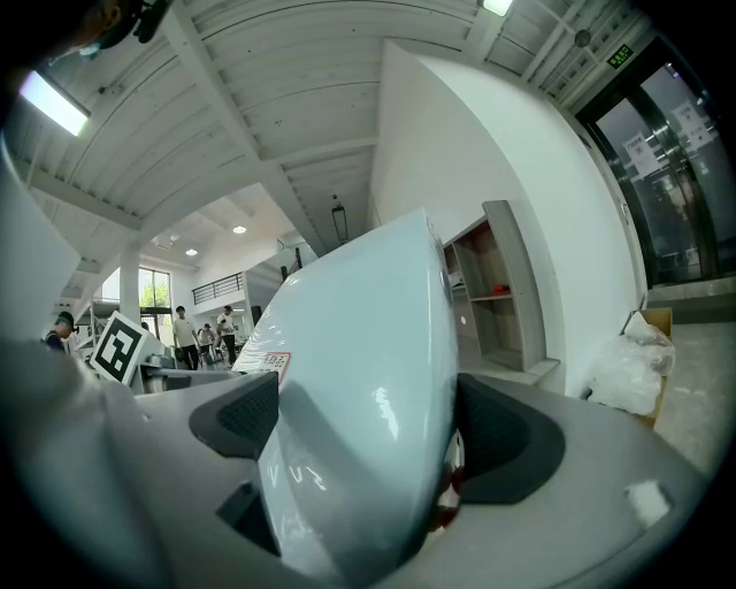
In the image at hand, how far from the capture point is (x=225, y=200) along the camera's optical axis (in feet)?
13.384

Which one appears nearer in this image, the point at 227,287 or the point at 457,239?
the point at 457,239

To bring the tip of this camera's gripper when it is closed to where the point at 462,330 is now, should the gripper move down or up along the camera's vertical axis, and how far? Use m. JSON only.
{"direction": "down", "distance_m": 0.204}

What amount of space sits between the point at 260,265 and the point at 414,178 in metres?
4.078

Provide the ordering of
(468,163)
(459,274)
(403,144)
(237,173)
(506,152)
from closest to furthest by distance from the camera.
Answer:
1. (506,152)
2. (468,163)
3. (459,274)
4. (403,144)
5. (237,173)

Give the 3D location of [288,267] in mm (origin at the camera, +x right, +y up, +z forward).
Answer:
(-2707, 825, 5535)

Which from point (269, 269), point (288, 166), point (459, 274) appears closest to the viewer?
point (459, 274)

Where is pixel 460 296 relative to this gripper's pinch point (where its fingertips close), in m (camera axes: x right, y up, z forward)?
(0.576, 0.026, 0.890)

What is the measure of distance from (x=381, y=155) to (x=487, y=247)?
1.609m

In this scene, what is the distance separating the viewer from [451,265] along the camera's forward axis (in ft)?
3.340

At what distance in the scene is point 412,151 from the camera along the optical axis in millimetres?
1012

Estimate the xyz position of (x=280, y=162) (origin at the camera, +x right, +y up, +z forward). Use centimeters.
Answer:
(-90.7, 133.0, 143.3)

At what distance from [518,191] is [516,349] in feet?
2.109

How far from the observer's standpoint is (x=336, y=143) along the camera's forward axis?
4.605 ft

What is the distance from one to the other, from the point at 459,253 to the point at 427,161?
66.2 cm

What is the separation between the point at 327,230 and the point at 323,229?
0.347 feet

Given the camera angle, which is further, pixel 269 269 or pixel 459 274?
pixel 269 269

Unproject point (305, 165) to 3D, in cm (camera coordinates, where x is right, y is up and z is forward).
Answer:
(-76.8, 155.1, 178.0)

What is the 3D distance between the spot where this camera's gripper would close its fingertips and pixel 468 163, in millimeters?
933

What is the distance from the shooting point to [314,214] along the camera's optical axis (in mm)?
2895

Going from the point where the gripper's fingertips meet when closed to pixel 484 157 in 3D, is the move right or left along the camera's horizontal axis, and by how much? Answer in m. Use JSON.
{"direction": "right", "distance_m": 0.478}

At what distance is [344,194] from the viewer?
2.581 m

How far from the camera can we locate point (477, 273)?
2.406 ft

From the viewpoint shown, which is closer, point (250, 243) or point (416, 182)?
point (416, 182)

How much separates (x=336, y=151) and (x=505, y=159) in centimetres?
193.6

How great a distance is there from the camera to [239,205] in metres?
4.426

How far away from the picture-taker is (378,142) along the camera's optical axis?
1.502 metres
